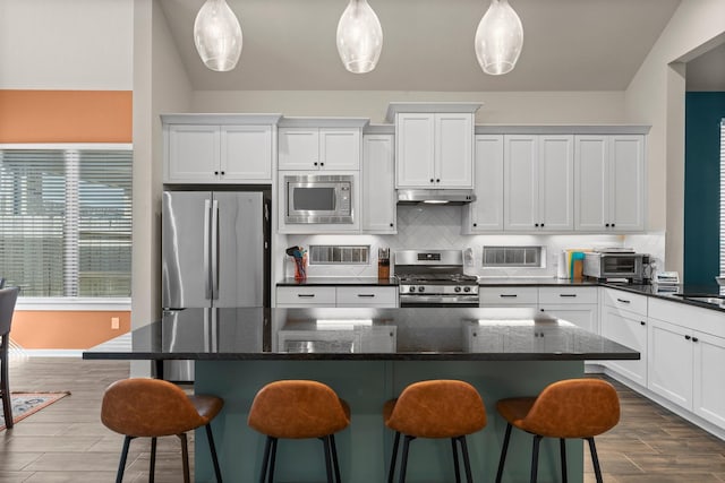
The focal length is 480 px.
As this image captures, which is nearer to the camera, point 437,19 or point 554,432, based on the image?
point 554,432

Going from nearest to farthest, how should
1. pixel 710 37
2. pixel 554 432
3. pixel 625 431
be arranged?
pixel 554 432 → pixel 625 431 → pixel 710 37

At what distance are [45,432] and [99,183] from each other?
3.03m

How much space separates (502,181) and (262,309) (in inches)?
115

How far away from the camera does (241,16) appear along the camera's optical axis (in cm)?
446

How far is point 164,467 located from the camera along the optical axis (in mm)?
2754

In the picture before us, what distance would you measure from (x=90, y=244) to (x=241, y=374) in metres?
4.07

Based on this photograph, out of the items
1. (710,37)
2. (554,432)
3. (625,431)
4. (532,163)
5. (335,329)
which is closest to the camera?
(554,432)

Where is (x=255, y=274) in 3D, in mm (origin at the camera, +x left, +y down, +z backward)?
(957, 294, -4293)

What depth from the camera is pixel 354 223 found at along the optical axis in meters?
4.67

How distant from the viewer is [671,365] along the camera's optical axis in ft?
11.5

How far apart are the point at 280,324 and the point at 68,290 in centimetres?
417

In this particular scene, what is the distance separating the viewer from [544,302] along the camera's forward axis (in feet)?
14.7

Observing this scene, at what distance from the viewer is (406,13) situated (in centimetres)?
443

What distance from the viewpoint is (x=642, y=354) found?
388 cm

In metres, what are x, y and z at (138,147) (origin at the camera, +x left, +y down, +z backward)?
(1.97, -0.83, -4.23)

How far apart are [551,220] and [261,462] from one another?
3.66m

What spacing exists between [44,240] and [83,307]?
2.92 ft

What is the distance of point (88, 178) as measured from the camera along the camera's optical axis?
542cm

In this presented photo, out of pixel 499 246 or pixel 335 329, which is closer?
pixel 335 329

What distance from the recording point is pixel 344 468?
2299mm

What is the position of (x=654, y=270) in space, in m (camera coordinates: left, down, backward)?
(-2.77, 0.28, -4.56)

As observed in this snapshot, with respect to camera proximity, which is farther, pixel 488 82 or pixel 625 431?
pixel 488 82
